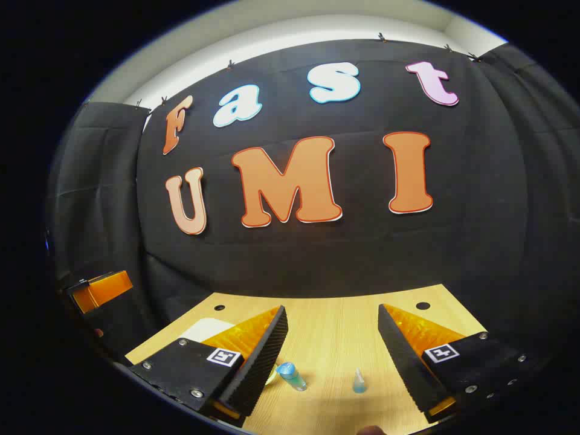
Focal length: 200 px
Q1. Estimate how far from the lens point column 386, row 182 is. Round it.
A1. ~54cm

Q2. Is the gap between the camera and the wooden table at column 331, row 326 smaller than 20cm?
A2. No

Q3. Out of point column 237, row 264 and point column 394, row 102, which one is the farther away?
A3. Point column 237, row 264

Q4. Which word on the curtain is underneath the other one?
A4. The word "UMI" is underneath the word "Fast".

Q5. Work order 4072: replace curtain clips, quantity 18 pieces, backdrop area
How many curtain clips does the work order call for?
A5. 18 pieces

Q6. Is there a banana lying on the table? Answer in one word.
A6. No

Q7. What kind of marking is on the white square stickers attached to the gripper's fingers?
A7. The stickers carry a black-and-white square marker pattern.

